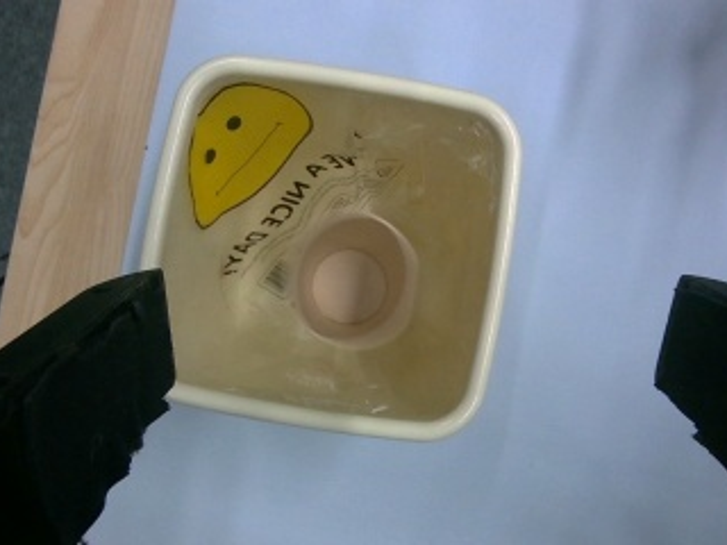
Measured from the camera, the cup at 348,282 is 35.4 centimeters away.
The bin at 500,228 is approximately 16.0 centimeters in width.
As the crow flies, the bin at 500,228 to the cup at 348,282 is 15.6 centimeters.
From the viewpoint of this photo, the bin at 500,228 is 21.8 centimeters away.
